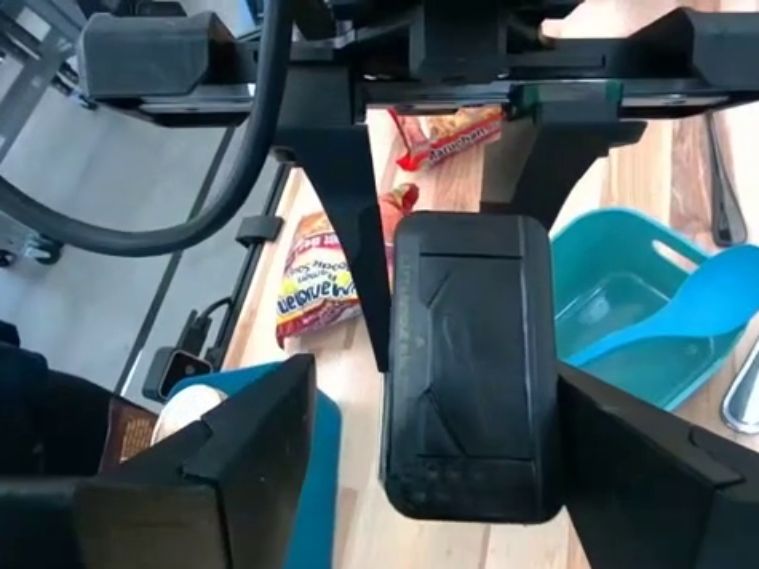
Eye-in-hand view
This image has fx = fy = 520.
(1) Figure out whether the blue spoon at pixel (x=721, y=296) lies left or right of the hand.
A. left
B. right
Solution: B
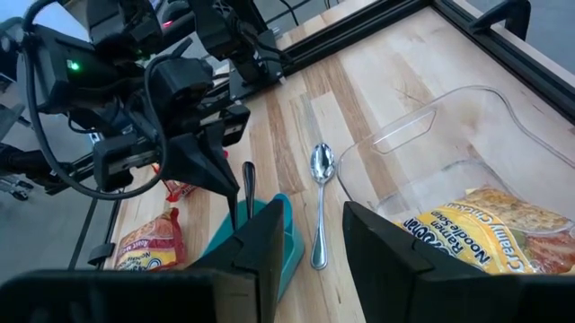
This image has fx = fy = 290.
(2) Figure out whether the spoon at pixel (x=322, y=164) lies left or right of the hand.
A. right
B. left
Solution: A
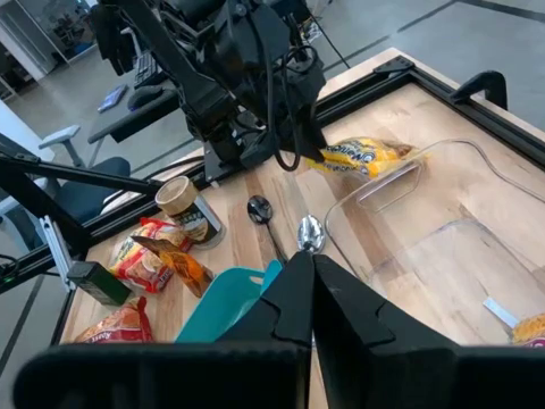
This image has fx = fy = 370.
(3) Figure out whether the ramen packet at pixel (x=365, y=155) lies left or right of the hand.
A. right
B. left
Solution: A
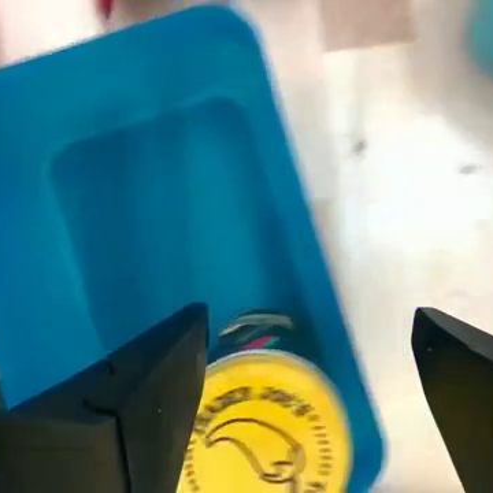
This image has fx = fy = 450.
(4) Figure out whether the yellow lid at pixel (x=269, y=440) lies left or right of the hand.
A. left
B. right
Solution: A
